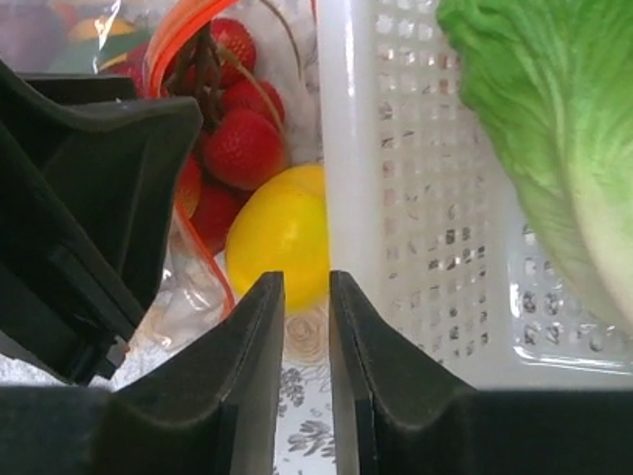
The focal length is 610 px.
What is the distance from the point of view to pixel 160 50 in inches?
7.94

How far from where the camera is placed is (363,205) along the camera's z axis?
0.716ft

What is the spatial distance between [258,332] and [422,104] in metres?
0.168

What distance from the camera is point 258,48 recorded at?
0.338m

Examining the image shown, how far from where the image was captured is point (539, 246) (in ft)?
0.923

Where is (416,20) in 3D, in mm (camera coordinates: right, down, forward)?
(39, -86, 237)

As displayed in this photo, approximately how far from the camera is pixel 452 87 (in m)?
0.257

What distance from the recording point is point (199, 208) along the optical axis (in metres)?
0.293

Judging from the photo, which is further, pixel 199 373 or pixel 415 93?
pixel 415 93

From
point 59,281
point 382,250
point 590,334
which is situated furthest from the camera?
point 590,334

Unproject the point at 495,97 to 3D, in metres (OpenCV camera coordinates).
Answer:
(0.061, -0.048, 0.206)

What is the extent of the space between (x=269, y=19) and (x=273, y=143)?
0.087 metres

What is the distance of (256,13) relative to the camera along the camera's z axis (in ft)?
1.099

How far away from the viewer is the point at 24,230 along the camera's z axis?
13.6cm

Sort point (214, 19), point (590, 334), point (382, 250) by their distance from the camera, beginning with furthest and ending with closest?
point (214, 19) → point (590, 334) → point (382, 250)

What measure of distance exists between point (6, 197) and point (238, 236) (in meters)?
0.143

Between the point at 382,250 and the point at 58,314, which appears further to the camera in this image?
the point at 382,250

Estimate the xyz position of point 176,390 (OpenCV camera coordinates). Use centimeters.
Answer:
(-1.8, 1.9, 7.8)

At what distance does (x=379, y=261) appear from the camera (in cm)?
23.0

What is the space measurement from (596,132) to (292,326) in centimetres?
21.8

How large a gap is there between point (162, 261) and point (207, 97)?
0.352 feet

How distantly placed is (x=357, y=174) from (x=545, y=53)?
2.86 inches

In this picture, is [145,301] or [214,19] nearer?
[145,301]
